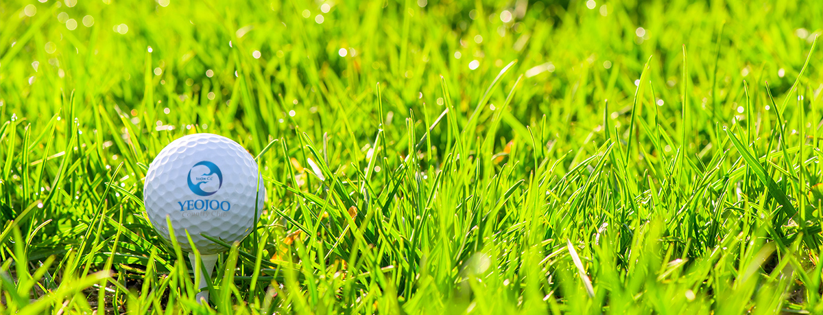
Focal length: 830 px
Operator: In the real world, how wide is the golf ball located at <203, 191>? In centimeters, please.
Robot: 4 cm.
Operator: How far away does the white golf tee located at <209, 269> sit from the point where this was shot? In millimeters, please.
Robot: 323 mm.
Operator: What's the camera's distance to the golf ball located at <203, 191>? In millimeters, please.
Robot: 304 mm.
